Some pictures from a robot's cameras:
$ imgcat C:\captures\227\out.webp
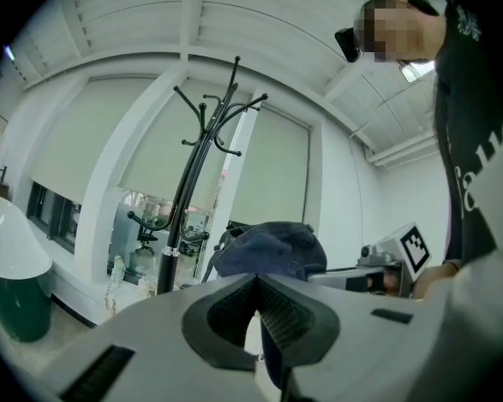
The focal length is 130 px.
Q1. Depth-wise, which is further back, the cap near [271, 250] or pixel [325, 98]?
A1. pixel [325, 98]

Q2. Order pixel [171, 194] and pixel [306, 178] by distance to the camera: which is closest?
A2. pixel [171, 194]

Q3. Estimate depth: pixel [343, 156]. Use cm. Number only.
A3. 140.6

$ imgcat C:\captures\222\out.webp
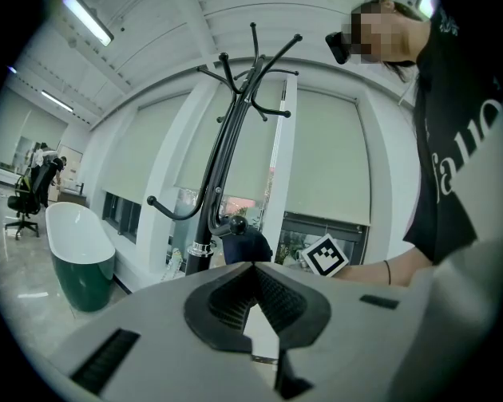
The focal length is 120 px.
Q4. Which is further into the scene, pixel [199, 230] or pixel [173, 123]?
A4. pixel [173, 123]

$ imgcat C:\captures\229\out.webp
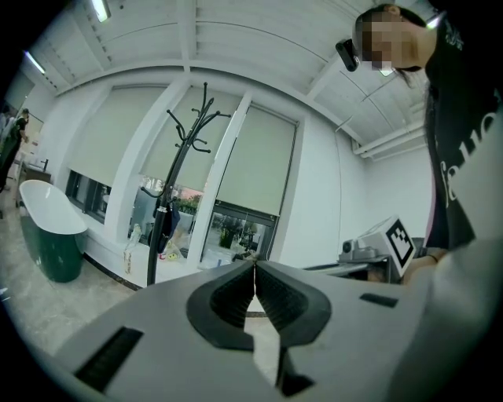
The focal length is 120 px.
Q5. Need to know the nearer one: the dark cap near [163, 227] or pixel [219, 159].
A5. dark cap near [163, 227]

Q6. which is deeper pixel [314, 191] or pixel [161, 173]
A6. pixel [314, 191]

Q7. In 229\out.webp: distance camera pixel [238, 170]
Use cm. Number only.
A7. 128.7

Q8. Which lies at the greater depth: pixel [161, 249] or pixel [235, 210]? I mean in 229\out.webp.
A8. pixel [235, 210]

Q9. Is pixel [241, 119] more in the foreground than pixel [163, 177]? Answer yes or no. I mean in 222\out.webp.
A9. Yes

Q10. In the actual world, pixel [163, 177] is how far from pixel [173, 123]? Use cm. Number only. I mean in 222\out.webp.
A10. 56.6

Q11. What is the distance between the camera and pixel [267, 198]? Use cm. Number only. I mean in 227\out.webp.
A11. 115.9

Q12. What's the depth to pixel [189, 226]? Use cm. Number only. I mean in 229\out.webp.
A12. 125.3

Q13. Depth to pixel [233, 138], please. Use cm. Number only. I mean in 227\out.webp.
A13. 109.6

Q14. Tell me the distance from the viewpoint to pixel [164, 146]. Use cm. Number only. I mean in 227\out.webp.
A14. 91.6

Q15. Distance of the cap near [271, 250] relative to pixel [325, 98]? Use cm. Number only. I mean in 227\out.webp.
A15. 189.4

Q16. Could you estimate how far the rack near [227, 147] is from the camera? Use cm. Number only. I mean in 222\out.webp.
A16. 24.9

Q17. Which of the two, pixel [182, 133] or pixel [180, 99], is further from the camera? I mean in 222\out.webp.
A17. pixel [180, 99]

